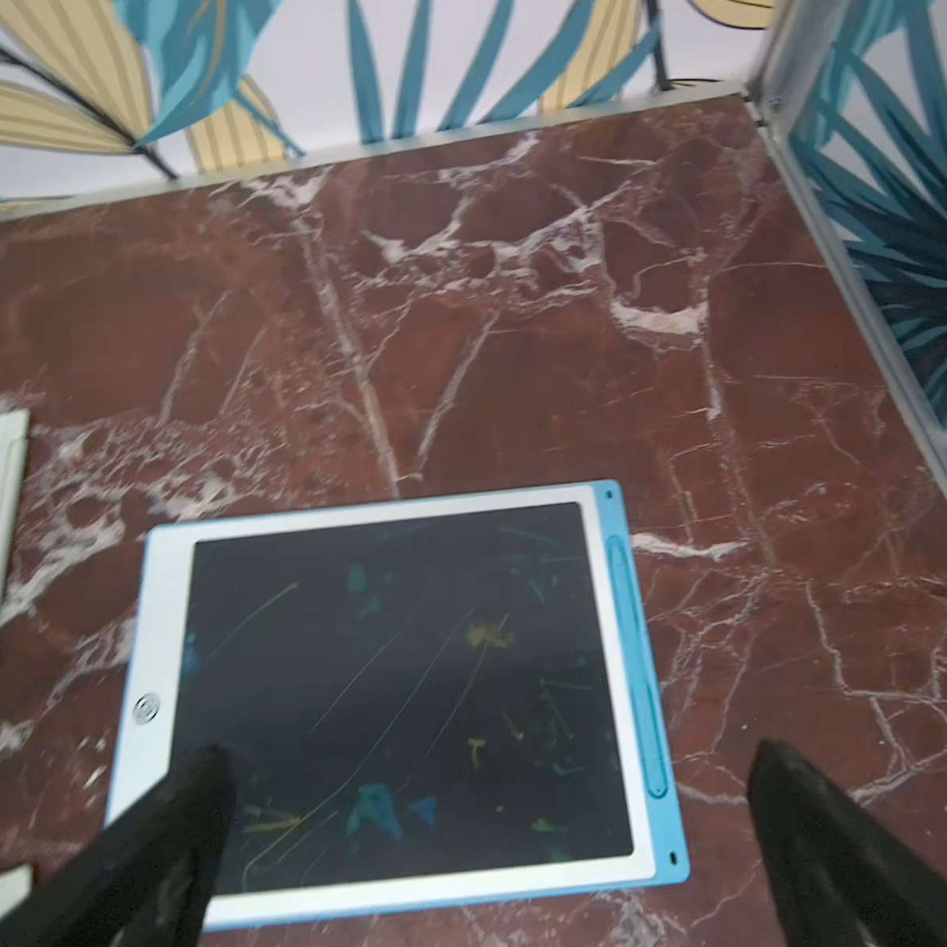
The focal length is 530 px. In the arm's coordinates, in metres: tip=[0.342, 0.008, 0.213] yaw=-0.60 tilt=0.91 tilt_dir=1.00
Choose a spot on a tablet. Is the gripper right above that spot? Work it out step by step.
Tablet: pixel (408, 656)
Going straight down, the gripper lands at: (504, 749)
Offset right in the picture ≈ -0.052 m
Offset up in the picture ≈ 0.042 m
Picture right, in the arm's axes = (cos(yaw), sin(yaw)) = (cos(-0.60), sin(-0.60)) = (0.825, -0.565)
Picture up, in the arm's axes = (-sin(yaw), cos(yaw)) = (0.565, 0.825)
Move = offset right × picture right + offset up × picture up = -0.052 × (0.825, -0.565) + 0.042 × (0.565, 0.825) = (-0.019, 0.064) m
Goal = tip + move = (0.342, 0.008) + (-0.019, 0.064) = (0.323, 0.072) m
Length of the move = √((-0.019)² + 0.064²) = 0.067 m
Lined up (within 0.02 m)? 0.067 ≥ 0.02, so no
